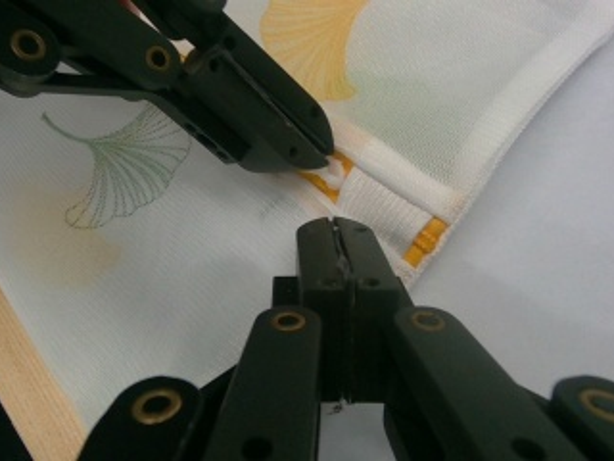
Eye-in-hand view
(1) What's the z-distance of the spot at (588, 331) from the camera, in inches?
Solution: 3.8 inches.
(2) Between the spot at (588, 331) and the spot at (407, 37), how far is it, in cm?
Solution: 9.6 centimetres.
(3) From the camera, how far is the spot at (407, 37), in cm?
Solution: 13.0 centimetres.
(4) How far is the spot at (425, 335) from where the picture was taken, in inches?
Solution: 2.4 inches.
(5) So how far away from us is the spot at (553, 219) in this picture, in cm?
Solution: 10.5 centimetres.
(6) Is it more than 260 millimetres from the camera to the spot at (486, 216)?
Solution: No.
